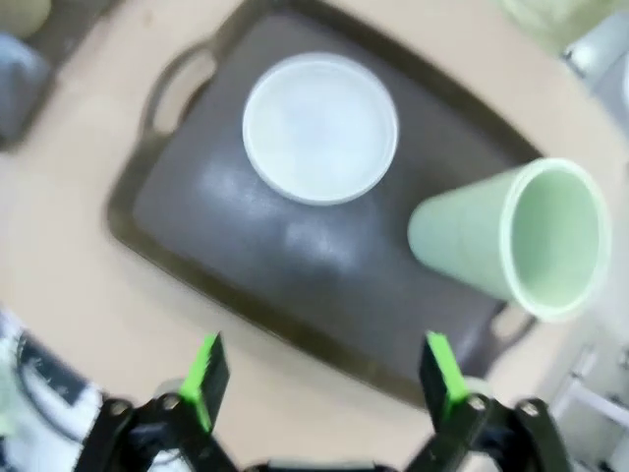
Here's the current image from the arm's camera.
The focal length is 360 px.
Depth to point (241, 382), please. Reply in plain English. In this image, the depth of point (241, 382) is roughly 31.7 centimetres.
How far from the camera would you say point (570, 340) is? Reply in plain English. Point (570, 340) has a depth from the camera of 133.9 centimetres.
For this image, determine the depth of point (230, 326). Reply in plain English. Point (230, 326) is at a depth of 31.2 centimetres.
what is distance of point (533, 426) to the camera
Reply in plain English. From where the picture was taken, point (533, 426) is about 7.8 centimetres away.
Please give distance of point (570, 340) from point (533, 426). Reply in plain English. The 3D distance between point (570, 340) and point (533, 426) comes to 174.8 centimetres.
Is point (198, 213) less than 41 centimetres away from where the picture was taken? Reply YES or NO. YES
